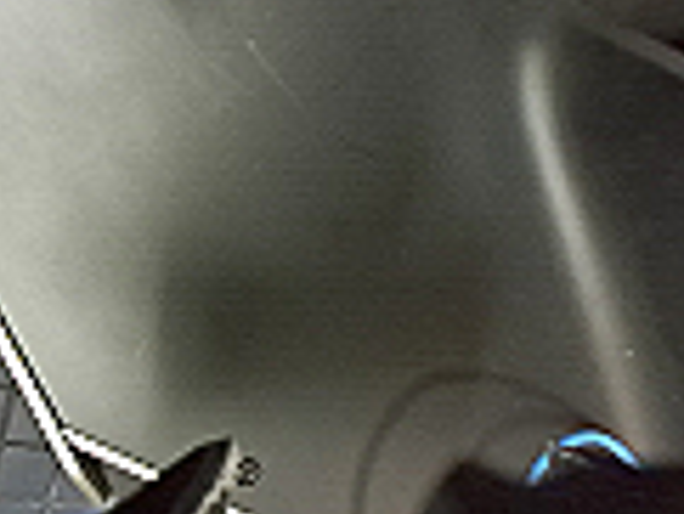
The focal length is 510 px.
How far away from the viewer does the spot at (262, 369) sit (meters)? 0.171 meters.
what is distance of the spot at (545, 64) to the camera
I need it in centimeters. I'd estimate 18.5 centimeters.
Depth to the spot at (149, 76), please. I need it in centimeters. Around 14.8 centimeters.
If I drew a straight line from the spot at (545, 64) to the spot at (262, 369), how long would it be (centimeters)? Straight line: 14.4 centimeters.
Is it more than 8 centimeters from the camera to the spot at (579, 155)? yes
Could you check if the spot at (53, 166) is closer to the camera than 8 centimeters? no
